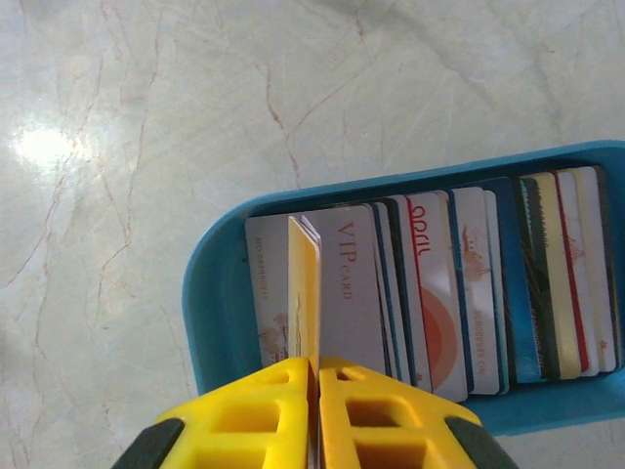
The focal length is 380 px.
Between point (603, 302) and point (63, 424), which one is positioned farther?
point (63, 424)

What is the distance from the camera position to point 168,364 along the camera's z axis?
0.588 ft

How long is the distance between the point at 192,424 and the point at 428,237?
11.6 centimetres

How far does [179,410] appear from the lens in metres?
0.067

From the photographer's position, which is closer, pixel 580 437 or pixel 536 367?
pixel 536 367

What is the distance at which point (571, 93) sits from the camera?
177mm

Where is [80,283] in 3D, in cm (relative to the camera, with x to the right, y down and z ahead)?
(-10.5, 2.2, 17.6)

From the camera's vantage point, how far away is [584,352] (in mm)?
157

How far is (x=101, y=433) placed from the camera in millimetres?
180

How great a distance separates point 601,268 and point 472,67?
10.2 cm

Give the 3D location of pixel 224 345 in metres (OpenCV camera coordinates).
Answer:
(-0.035, 0.046, 0.160)

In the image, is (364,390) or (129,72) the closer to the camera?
(364,390)

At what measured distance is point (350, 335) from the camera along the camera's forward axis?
15.2cm

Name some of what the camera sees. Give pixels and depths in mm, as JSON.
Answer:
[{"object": "blue oval tray", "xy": [220, 323], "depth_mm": 160}]

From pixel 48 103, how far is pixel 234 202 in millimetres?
95

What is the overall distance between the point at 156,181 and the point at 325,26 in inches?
4.08

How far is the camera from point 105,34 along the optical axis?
0.558 feet

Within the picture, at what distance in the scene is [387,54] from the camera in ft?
0.569
